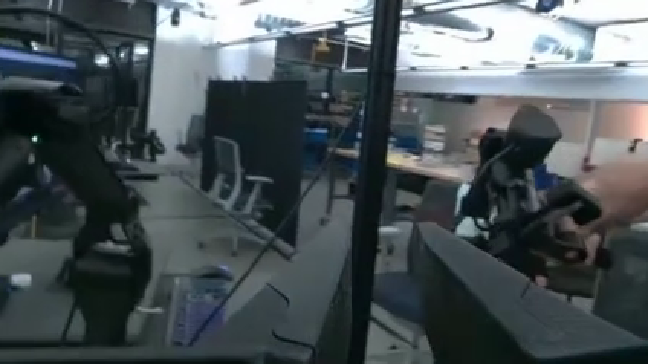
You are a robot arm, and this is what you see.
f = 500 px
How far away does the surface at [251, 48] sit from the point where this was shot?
538 cm.
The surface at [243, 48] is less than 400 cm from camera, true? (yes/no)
No.
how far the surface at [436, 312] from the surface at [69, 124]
40 cm.
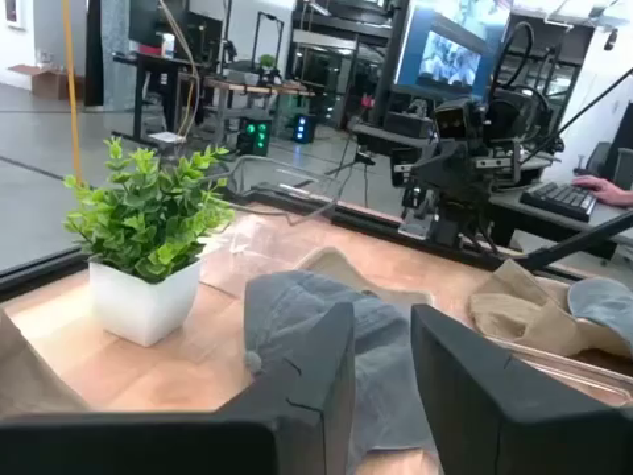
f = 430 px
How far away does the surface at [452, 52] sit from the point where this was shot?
132 cm.
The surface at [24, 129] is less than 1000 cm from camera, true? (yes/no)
Yes.
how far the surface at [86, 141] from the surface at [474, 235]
452 cm.
